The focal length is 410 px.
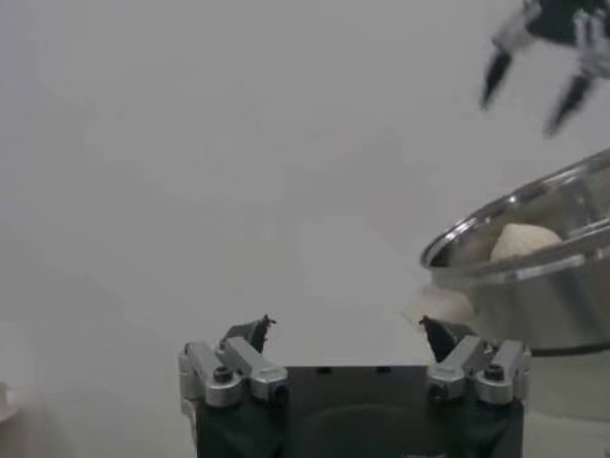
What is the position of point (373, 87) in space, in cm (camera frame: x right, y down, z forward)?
(10.4, -21.2, 61.6)

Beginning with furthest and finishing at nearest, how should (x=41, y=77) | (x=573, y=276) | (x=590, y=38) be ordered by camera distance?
(x=41, y=77)
(x=590, y=38)
(x=573, y=276)

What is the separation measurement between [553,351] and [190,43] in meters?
0.59

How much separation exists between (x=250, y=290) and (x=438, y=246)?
30.9 centimetres

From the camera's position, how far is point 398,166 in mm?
621

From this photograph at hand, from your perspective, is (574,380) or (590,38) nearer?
(574,380)

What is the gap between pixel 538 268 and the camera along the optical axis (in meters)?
0.25

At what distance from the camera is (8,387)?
61.9 centimetres

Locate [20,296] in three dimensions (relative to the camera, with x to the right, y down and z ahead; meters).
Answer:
(-0.414, 0.098, 0.614)

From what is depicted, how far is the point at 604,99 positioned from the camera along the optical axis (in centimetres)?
63.0

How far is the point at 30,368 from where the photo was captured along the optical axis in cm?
62.0

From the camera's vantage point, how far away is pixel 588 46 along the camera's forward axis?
0.37m

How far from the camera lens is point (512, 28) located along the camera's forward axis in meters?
0.40

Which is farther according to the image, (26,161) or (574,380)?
(26,161)

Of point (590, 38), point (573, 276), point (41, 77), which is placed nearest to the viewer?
point (573, 276)

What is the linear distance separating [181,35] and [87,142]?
0.21 metres

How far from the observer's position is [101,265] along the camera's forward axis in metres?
0.61

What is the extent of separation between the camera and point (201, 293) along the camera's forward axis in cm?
62.0

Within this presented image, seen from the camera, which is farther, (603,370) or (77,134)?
(77,134)

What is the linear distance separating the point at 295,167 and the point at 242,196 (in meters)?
0.09

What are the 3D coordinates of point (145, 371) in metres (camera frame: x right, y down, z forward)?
(-0.238, 0.213, 0.624)

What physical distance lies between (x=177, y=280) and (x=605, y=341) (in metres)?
0.53

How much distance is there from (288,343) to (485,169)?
1.340 feet
